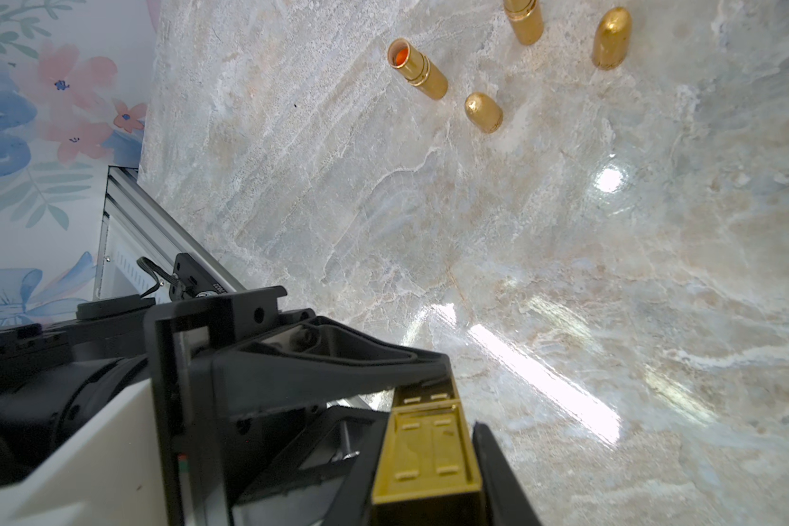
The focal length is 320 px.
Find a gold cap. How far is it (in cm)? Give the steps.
Pixel: (615, 28)
Opposite edges: (595, 35), (629, 41)
Size in pixels = √((629 − 595)² + (41 − 35)²) = 35 px
Actual size ≈ 1.9 cm
Distance = focal length × actual size / size in pixels = 320 × 1.9 / 35 = 17.4 cm
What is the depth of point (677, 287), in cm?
19.6
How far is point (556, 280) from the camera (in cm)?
22.5
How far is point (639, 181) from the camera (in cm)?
19.8
